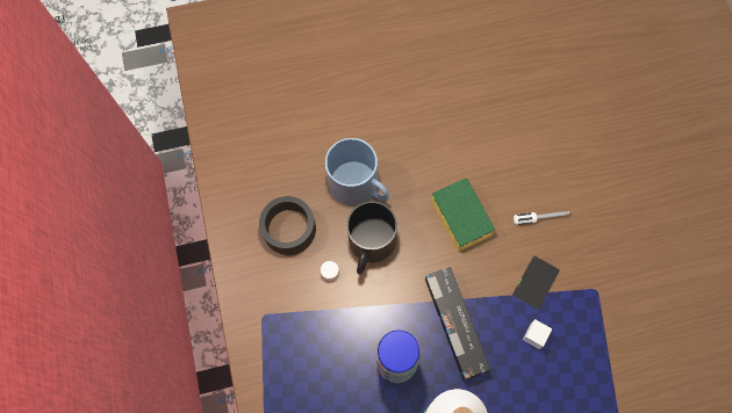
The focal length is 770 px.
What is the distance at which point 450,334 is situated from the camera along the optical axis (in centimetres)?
131.7

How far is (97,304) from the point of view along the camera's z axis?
1.405m

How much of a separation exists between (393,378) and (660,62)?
829 millimetres

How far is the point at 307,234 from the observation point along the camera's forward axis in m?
1.365

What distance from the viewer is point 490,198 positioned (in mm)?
1429

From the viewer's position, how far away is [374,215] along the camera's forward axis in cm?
140.4

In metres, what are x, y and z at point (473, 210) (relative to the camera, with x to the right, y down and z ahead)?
(0.194, 0.007, 1.381)

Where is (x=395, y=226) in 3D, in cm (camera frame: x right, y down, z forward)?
(5.1, 3.5, 132.2)

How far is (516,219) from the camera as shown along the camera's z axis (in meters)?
1.396

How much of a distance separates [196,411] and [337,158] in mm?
928

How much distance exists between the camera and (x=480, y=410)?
1.066 metres

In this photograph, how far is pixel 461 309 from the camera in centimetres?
133.0

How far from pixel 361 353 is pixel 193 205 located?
105.0 centimetres

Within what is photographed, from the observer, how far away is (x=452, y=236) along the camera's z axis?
1.383 meters

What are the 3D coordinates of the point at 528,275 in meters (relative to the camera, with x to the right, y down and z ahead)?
(0.293, 0.125, 1.380)

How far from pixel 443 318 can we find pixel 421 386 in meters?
0.124

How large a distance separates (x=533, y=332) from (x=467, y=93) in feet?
1.591

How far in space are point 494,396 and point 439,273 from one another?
231mm
